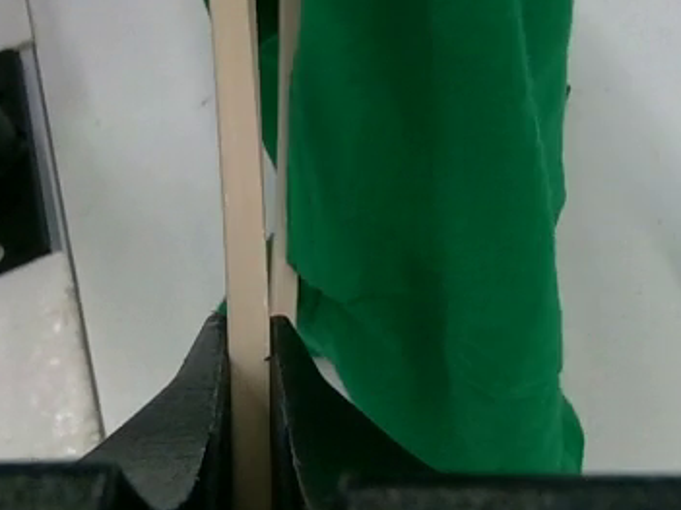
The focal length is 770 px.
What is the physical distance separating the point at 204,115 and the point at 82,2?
17.5 cm

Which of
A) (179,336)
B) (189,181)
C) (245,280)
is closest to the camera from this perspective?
(245,280)

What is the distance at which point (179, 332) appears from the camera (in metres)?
0.45

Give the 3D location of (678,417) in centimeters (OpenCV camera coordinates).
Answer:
(16.0, 7.7, 38.5)

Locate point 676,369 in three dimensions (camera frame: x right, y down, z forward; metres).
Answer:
(0.164, 0.056, 0.395)

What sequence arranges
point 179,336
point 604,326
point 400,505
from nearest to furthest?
point 400,505
point 604,326
point 179,336

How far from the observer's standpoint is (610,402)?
0.39m

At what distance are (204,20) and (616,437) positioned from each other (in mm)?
391

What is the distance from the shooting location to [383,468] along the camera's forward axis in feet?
0.27

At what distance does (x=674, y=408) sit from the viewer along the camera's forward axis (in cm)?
38.7

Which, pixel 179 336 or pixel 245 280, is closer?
pixel 245 280

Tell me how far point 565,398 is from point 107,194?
0.31 m

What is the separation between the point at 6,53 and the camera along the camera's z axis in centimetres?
56.1

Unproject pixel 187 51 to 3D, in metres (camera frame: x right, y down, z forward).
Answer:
(-0.113, -0.150, 0.547)

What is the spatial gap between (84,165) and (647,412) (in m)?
0.38

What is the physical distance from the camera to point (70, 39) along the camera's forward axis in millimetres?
576

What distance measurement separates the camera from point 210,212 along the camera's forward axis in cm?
48.1

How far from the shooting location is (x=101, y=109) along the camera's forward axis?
21.13 inches

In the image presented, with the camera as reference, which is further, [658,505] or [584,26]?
[584,26]

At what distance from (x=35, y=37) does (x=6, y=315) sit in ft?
0.80

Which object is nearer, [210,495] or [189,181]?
[210,495]

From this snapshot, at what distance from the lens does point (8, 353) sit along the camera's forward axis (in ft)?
1.49

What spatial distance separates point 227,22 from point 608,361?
32.9 centimetres
